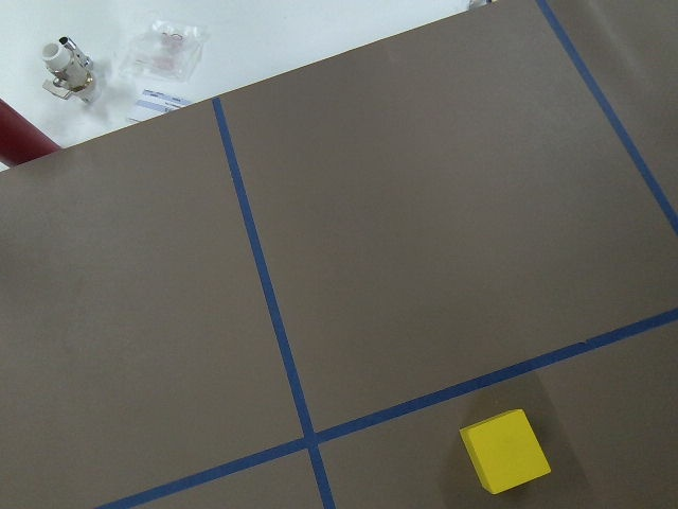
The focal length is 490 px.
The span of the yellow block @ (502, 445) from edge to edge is 53 millimeters.
